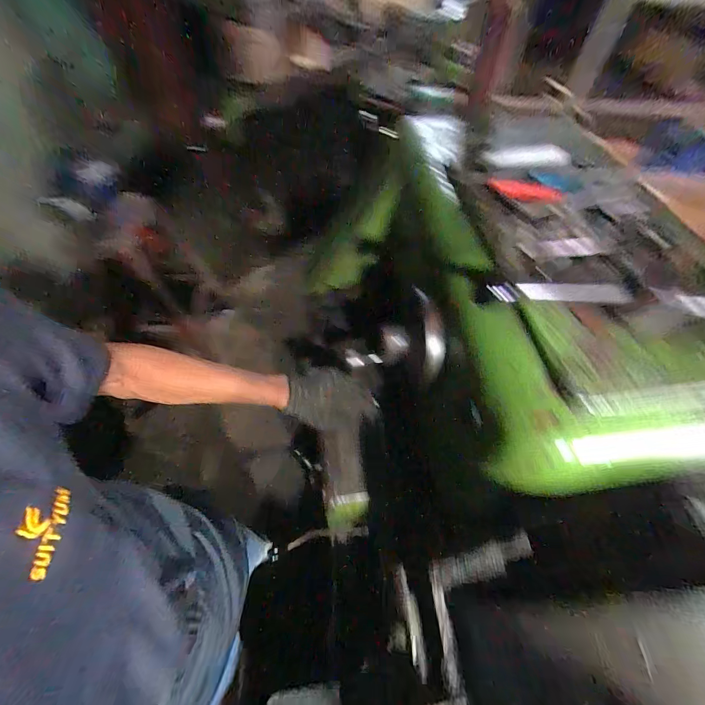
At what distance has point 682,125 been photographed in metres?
1.01

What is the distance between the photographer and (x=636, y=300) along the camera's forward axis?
1.022ft

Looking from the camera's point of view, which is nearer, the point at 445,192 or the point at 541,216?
the point at 541,216

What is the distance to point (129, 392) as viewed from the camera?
42.8 cm

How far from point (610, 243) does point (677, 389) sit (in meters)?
0.20

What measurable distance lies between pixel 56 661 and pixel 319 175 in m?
0.61

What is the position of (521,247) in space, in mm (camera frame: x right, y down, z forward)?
(202, -126, 383)

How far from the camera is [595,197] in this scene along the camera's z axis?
1.400ft

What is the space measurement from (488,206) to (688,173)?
3.972 feet

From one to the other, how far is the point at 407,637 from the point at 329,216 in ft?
2.54

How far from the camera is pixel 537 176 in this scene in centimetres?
43.9

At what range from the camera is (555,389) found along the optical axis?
30.2 cm

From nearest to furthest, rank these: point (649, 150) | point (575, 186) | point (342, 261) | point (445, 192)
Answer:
1. point (575, 186)
2. point (445, 192)
3. point (342, 261)
4. point (649, 150)

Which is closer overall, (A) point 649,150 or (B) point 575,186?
(B) point 575,186

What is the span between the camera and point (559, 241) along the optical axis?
39.0 centimetres

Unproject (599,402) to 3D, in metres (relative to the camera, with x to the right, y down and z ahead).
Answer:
(0.223, 0.046, 0.289)

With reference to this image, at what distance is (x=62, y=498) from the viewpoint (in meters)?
0.21

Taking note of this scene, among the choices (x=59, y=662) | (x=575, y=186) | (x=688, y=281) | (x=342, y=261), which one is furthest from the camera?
(x=342, y=261)

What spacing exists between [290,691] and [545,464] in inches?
19.48

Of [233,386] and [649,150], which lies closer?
[233,386]

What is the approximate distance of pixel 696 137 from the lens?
1.02 metres

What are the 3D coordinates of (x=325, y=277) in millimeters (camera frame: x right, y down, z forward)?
(-63, -178, 756)

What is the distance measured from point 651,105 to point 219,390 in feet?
4.86
